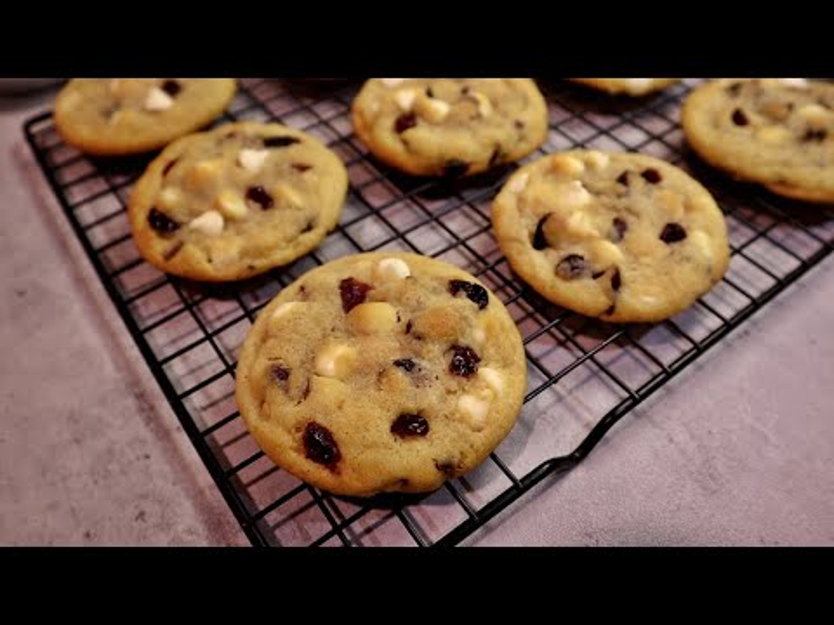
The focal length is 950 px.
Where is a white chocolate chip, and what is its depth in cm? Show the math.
Pixel: (372, 318)
Endpoints: (348, 320), (395, 316)
Apparent size = sqrt((395 - 348)^2 + (320 - 316)^2) = 47 px
Actual size: about 1.4 cm
Distance from the camera = focal length * actual size / apparent size = 950 * 1.4 / 47 = 28.3 cm
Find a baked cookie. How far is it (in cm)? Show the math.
Pixel: (383, 374)
Endpoints: (237, 391), (522, 356)
Apparent size = sqrt((522 - 237)^2 + (391 - 356)^2) = 287 px
Actual size: about 8.3 cm
Distance from the camera = focal length * actual size / apparent size = 950 * 8.3 / 287 = 27.5 cm
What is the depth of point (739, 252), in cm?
31.8
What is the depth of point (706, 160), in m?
0.35
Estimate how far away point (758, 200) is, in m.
0.34
